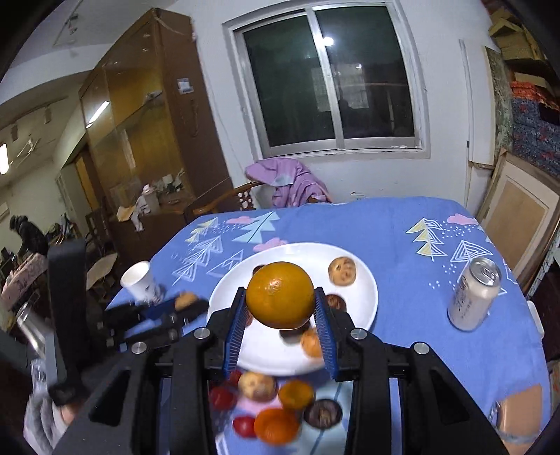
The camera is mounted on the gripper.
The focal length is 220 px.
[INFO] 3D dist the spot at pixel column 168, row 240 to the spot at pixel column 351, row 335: 55.4 in
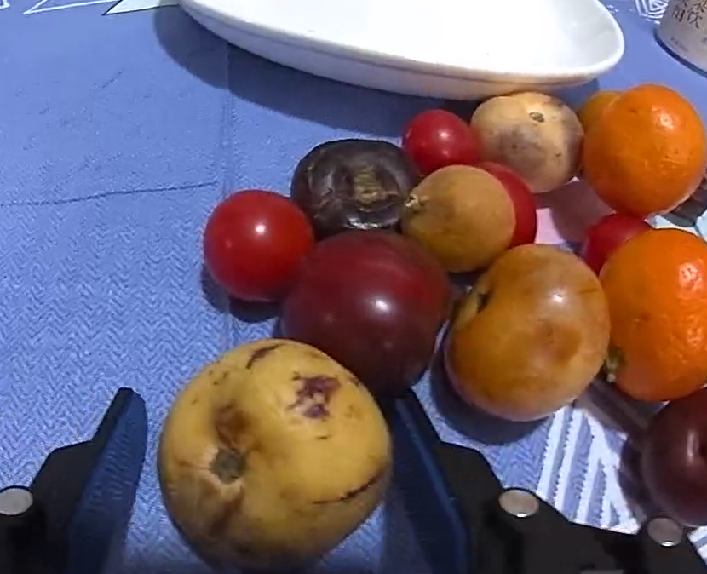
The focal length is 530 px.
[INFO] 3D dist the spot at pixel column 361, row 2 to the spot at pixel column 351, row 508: 10.6 in
